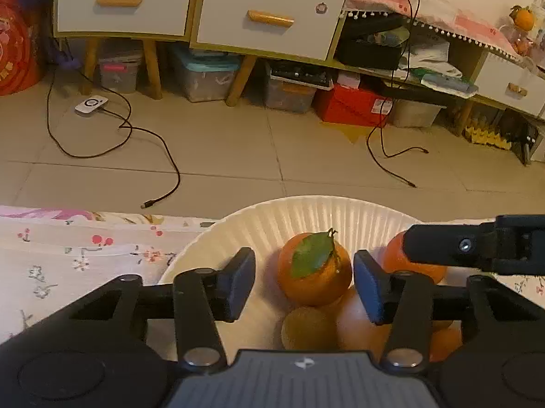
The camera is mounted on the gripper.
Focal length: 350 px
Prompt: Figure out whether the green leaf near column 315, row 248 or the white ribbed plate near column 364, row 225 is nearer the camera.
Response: green leaf

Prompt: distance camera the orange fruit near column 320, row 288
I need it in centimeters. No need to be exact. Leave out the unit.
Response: 15

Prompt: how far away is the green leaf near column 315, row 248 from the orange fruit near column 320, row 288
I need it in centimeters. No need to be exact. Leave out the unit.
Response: 2

